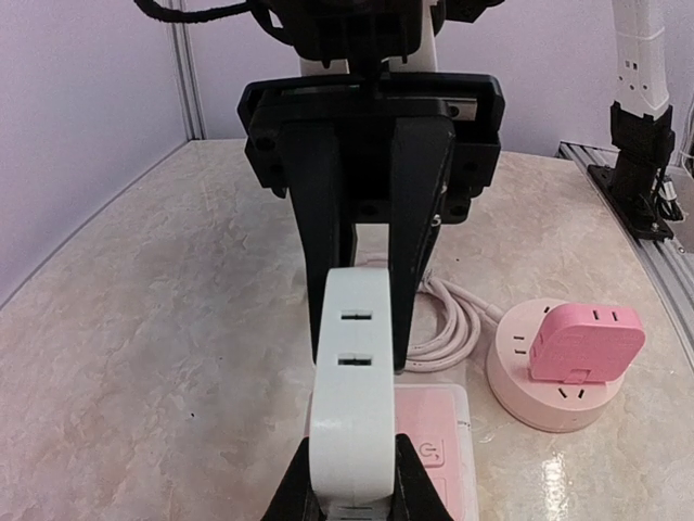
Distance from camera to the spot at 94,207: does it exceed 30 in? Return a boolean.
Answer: False
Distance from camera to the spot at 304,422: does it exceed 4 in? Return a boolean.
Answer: True
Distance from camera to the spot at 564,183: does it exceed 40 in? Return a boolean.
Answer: False
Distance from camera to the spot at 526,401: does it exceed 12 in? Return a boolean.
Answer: False
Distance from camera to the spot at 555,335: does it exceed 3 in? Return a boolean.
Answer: True
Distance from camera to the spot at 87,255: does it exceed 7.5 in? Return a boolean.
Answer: True
